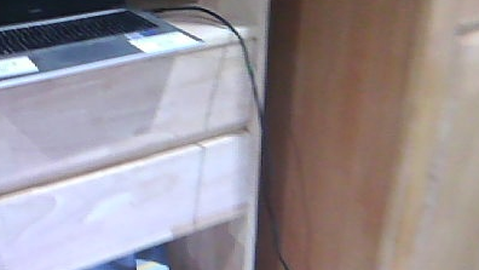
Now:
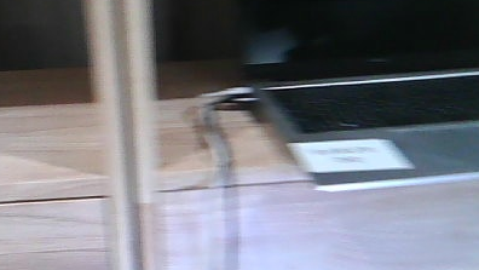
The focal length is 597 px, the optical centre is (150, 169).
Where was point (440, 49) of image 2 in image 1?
[77, 0]
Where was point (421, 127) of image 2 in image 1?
[53, 48]
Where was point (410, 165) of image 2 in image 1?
[39, 69]
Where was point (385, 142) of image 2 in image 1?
[26, 59]
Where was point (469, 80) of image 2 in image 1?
[95, 18]
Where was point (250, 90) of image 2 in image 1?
out of view
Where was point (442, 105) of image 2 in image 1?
[71, 35]
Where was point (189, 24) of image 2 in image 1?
out of view
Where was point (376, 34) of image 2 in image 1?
out of view
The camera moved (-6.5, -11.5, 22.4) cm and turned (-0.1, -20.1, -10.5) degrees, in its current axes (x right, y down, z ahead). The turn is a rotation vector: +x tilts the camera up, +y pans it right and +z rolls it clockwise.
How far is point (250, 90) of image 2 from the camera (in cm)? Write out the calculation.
Same point in image 1: out of view, so can't triangulate
Estimated depth ≈ 62.5 cm
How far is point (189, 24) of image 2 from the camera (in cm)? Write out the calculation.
Same point in image 1: out of view, so can't triangulate
Estimated depth ≈ 79.1 cm
